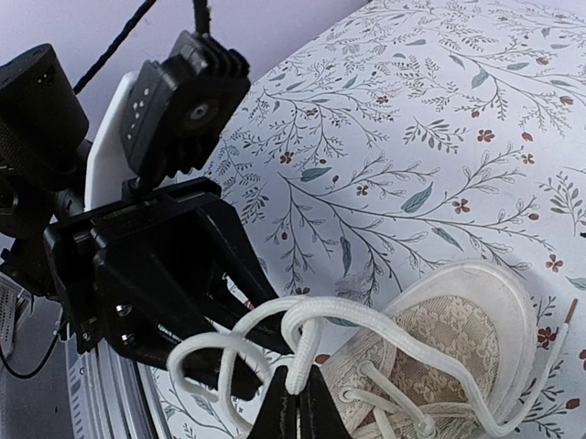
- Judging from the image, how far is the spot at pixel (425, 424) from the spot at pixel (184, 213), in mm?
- 145 mm
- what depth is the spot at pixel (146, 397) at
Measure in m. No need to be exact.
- I'd estimate 0.25 m.
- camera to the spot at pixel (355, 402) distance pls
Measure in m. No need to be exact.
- Roughly 0.13 m.
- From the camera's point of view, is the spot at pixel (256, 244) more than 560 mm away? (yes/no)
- No
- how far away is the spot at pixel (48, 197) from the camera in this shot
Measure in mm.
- The spot at pixel (48, 197) sits about 171 mm away.
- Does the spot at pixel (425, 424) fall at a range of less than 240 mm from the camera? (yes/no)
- Yes
